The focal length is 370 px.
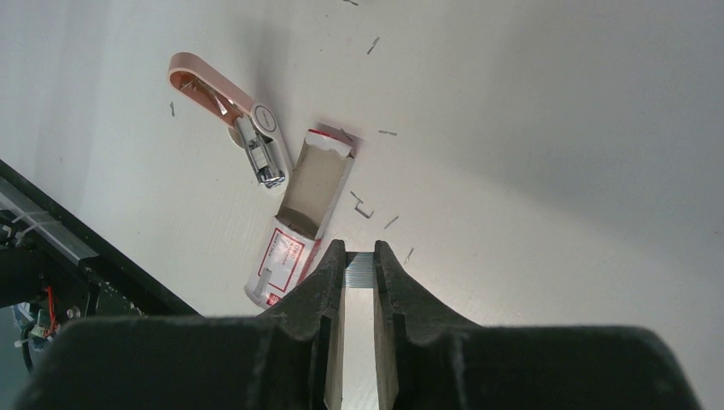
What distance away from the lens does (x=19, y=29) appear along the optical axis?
0.412 metres

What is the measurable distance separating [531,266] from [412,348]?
7.51 inches

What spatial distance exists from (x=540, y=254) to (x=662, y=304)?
2.42 inches

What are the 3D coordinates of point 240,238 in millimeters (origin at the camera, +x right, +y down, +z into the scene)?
(-103, 27, 301)

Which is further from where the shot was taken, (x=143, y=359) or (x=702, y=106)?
(x=702, y=106)

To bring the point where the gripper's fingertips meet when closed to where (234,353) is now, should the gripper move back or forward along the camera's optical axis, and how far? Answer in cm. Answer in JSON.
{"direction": "back", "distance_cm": 11.7}

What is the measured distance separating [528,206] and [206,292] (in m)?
0.271

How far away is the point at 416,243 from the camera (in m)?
0.238

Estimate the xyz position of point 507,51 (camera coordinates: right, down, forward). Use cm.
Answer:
(8.0, -8.7, 20.6)

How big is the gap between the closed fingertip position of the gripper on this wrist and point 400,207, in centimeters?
9.6

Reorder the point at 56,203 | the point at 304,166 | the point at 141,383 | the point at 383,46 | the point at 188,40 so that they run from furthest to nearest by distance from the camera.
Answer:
the point at 56,203
the point at 188,40
the point at 304,166
the point at 383,46
the point at 141,383

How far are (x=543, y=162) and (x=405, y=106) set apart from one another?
89 mm

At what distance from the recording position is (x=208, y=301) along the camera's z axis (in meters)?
0.322

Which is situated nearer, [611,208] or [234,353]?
[234,353]

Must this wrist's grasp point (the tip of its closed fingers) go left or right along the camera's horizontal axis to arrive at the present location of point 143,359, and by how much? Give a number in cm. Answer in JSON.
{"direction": "left", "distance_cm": 1.8}

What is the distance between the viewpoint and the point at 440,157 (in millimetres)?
227

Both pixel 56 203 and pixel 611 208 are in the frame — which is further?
pixel 56 203

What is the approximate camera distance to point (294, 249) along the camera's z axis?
10.27 inches

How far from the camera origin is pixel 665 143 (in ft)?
0.590

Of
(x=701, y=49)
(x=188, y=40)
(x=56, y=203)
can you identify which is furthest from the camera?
(x=56, y=203)

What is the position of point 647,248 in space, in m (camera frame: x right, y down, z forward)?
(0.145, 0.022, 0.186)

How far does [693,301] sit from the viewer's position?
0.592 feet

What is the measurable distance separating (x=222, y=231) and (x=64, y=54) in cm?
27.6

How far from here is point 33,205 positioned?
0.434m

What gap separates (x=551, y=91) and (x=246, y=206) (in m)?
0.228

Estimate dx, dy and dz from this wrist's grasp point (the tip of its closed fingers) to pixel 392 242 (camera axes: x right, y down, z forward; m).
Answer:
(0.020, 0.007, 0.096)

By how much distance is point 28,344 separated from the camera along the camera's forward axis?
1.463 ft
